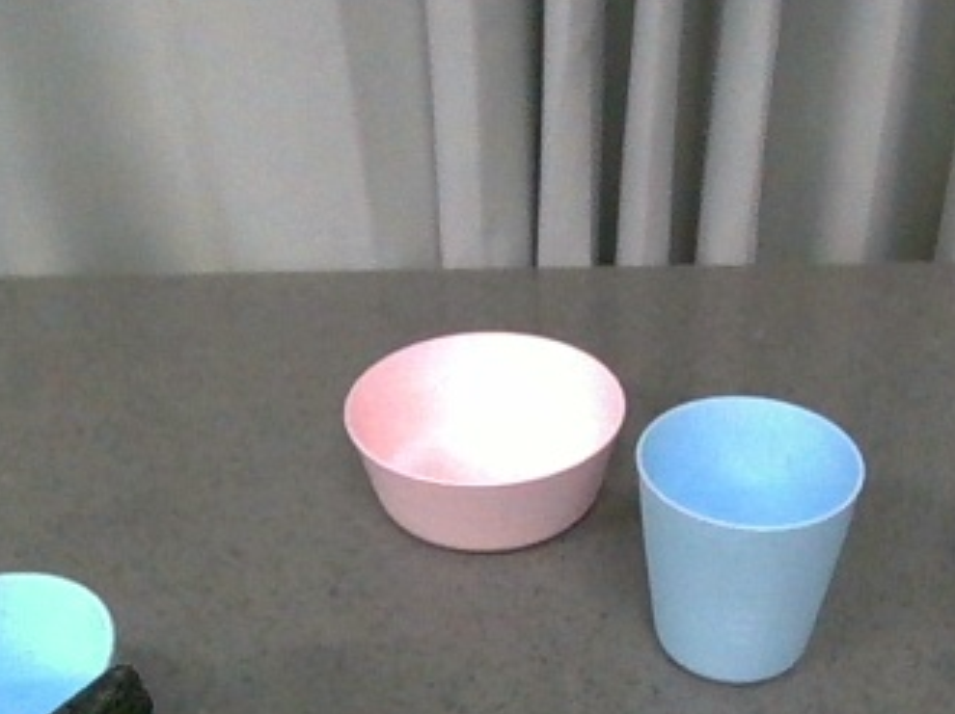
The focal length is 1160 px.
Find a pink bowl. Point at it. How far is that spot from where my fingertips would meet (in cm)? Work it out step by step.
Where the fingertips would meet: at (617, 694), depth ≈ 10.0 cm
Pink bowl: at (484, 429), depth ≈ 55.4 cm
Forward = object depth − fingertip depth = 55.4 − 10.0 = 45.4 cm
Right of the fingertips ≈ -2.8 cm
Down from the fingertips ≈ -2.6 cm
Total distance = √(forward² + right² + down²) = √(45.4² + (-2.8)² + (-2.6)²) = 45.6 cm
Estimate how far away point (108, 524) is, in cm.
51.3
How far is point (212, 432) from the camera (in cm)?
57.8
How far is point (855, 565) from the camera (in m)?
0.482
